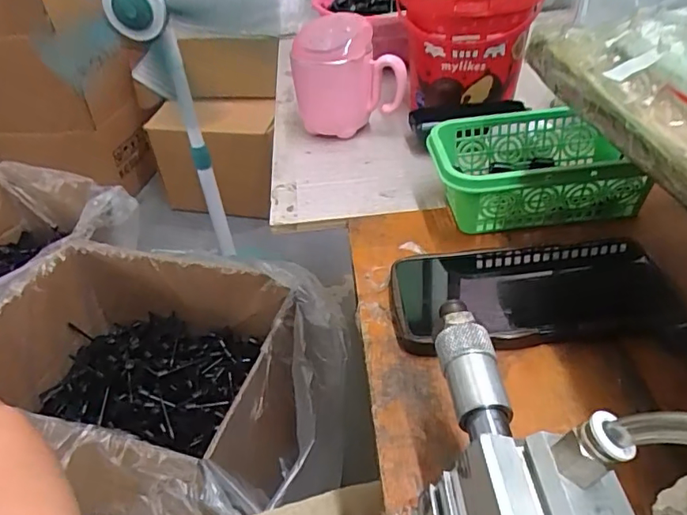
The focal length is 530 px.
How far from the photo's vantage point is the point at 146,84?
2.018m

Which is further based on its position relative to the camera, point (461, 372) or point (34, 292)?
point (34, 292)

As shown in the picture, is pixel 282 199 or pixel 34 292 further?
pixel 34 292

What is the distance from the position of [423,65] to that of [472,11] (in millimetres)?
78

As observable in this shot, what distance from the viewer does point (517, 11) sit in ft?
1.529

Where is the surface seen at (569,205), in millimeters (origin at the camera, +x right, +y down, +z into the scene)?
(162, -37, 380)

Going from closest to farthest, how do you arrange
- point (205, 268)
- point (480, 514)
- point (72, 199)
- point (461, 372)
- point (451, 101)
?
point (480, 514) < point (461, 372) < point (451, 101) < point (205, 268) < point (72, 199)

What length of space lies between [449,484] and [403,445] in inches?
3.74

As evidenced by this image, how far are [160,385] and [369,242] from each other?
54.5cm

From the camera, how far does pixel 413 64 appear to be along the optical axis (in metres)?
0.534

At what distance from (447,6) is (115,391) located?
2.425ft

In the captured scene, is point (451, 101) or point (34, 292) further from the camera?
point (34, 292)

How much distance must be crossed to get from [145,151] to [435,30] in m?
1.574

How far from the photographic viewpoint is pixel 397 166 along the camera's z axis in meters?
0.492

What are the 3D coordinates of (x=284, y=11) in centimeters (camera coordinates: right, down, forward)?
(-16.3, -67.6, 144.0)

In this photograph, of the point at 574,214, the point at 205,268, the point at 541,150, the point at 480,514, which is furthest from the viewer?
the point at 205,268

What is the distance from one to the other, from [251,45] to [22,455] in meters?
1.349

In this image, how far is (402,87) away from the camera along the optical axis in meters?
0.514

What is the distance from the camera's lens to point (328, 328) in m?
0.666

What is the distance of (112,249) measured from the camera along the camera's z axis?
869mm

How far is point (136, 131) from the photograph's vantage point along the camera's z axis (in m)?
1.769

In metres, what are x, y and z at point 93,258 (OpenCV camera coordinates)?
(-0.421, 0.002, 0.881)

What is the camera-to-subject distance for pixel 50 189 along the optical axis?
112.1cm
